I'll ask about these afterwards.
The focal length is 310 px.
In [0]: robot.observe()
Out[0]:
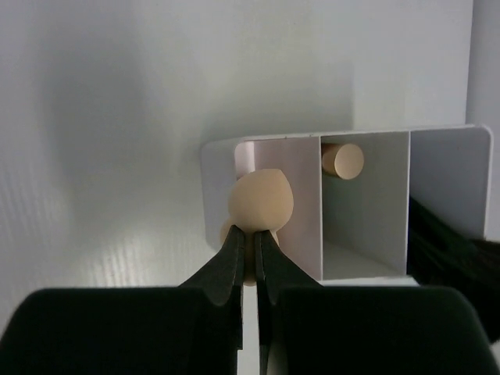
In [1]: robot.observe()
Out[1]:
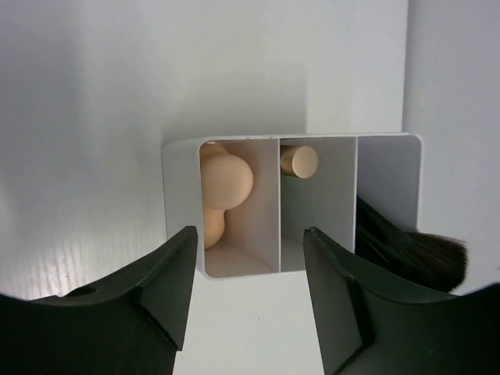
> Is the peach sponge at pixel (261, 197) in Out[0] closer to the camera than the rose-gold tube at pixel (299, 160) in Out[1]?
yes
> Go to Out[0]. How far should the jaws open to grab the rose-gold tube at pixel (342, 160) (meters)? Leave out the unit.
0.024
